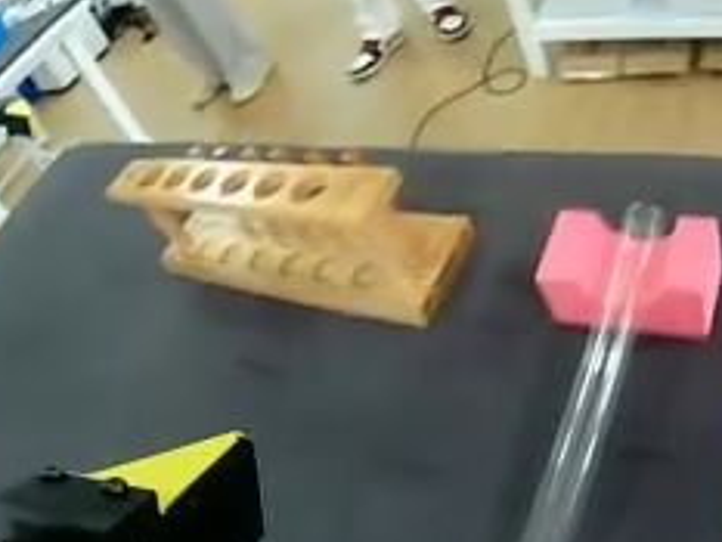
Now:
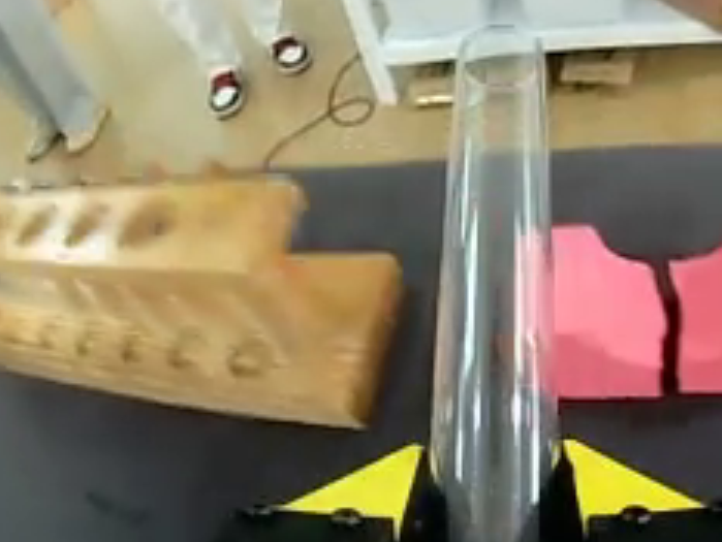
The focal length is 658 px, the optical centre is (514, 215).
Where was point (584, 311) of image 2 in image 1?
[572, 266]
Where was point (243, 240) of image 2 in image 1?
[364, 202]
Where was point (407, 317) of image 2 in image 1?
[473, 258]
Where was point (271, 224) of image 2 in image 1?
[382, 195]
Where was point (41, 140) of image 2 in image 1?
[207, 90]
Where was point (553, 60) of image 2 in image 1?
[694, 46]
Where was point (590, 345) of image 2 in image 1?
[573, 287]
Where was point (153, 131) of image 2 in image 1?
[317, 86]
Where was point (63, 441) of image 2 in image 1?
[230, 326]
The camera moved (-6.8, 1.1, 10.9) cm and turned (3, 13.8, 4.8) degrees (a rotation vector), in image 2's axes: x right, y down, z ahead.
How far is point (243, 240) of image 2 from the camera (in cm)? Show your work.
Same point in image 1: (364, 202)
Lens distortion: too large to triangulate
Estimated depth ≈ 16.0 cm
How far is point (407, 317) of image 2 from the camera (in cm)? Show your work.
Same point in image 1: (473, 258)
Lens distortion: small
Without the rotation = (473, 258) rotated by (-3, -13.8, -4.8) degrees = (313, 306)
Shift in x = 313 - 407 = -94 px
Pixels from centre = 313 - 514 = -201 px
Depth = (focal length * move right - pixels from centre * move ahead) / shift = (658 * (-6.8) - (-201) * 10.9) / (-94) = (-4474.4 - (-2190.9)) / (-94) = -2283.5 / (-94) = 24.3 cm
